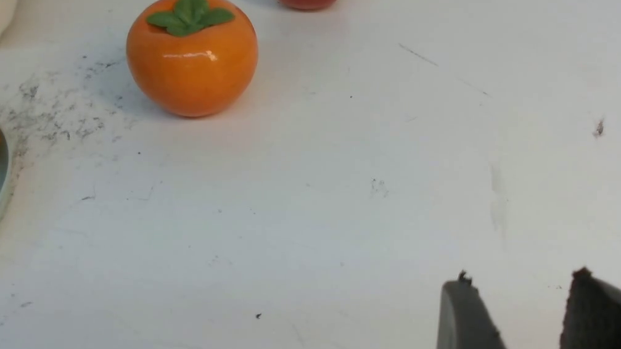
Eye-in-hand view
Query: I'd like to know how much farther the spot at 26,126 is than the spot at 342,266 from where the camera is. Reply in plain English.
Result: The depth gap between the spot at 342,266 and the farther spot at 26,126 is 0.084 meters.
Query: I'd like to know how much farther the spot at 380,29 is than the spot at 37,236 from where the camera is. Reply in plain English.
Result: The depth gap between the spot at 37,236 and the farther spot at 380,29 is 0.163 meters.
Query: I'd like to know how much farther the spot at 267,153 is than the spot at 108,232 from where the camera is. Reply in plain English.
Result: The depth gap between the spot at 108,232 and the farther spot at 267,153 is 0.047 meters.
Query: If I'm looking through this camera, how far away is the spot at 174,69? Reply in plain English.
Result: The spot at 174,69 has a depth from the camera of 0.326 meters.
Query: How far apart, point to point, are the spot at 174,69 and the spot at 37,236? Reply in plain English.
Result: The spot at 174,69 and the spot at 37,236 are 0.118 meters apart.
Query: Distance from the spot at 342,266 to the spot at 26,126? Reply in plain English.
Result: The estimated distance from the spot at 342,266 to the spot at 26,126 is 0.227 meters.
